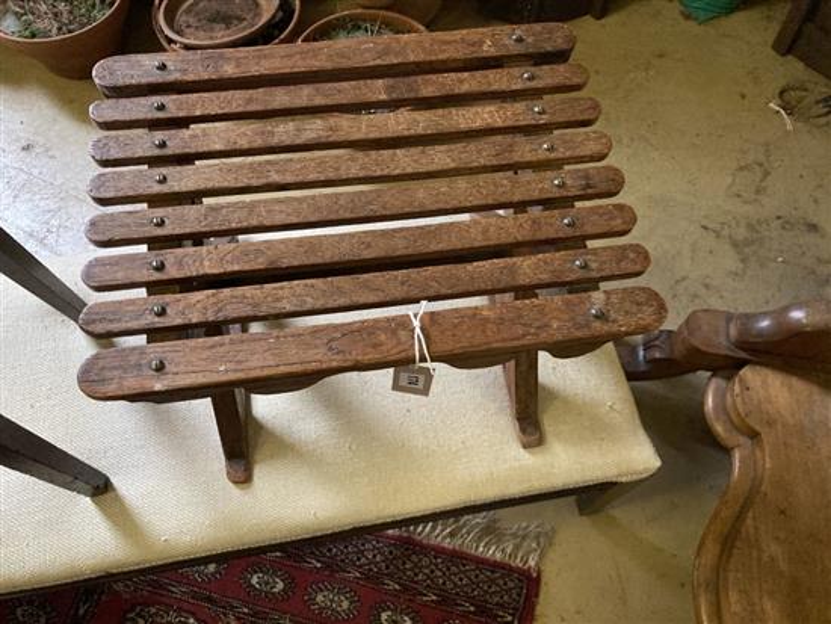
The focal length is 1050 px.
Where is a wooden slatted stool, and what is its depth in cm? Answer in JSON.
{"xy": [410, 165], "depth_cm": 89.8}
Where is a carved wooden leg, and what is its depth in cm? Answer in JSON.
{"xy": [233, 432], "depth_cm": 89.5}
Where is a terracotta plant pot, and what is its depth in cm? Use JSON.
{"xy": [363, 15], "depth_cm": 137.0}
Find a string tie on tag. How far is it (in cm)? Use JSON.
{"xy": [420, 339], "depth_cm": 79.2}
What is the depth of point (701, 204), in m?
1.357
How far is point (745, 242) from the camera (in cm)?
132.8
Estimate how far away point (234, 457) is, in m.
0.916
